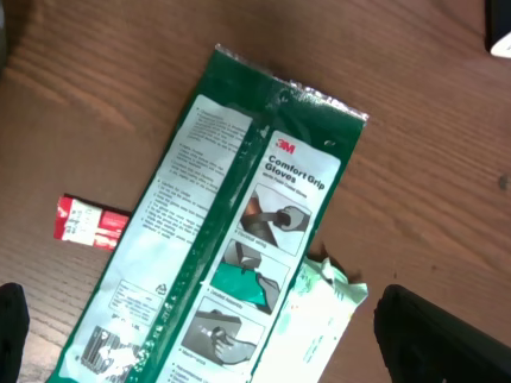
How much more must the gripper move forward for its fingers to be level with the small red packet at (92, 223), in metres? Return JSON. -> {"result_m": 0.188}
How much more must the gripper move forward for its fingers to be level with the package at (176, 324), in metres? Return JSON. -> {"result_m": 0.133}
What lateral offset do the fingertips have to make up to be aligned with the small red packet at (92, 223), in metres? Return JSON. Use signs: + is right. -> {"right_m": -0.086}
